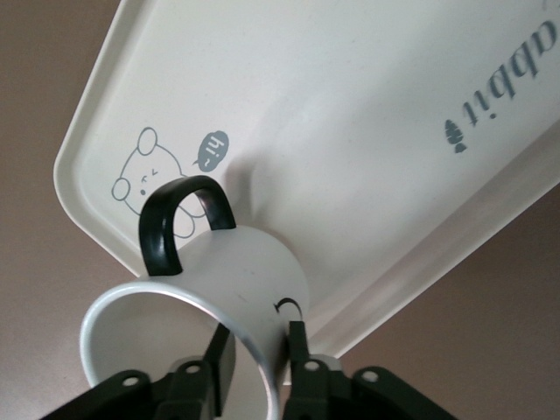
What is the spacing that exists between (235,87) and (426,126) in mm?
103

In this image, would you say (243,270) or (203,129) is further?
(203,129)

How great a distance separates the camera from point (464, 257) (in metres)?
0.18

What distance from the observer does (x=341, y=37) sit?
16.5cm

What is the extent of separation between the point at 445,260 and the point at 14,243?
1.060ft

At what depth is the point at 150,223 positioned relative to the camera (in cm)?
13.7

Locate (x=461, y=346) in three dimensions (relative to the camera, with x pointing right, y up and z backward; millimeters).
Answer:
(105, -78, -198)

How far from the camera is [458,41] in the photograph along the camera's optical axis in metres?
0.15

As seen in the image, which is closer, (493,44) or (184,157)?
(493,44)

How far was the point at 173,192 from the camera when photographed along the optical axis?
146 millimetres

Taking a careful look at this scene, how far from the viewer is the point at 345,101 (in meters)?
0.17

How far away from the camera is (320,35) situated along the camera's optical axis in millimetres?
167

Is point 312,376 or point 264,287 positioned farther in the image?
point 264,287

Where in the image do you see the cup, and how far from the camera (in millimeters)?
(219, 297), 133 millimeters

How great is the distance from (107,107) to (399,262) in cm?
20.1

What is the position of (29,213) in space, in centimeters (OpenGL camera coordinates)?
(-19.8, 0.0, -26.2)

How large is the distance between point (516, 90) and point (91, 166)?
0.819 feet

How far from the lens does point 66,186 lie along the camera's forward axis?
231 mm
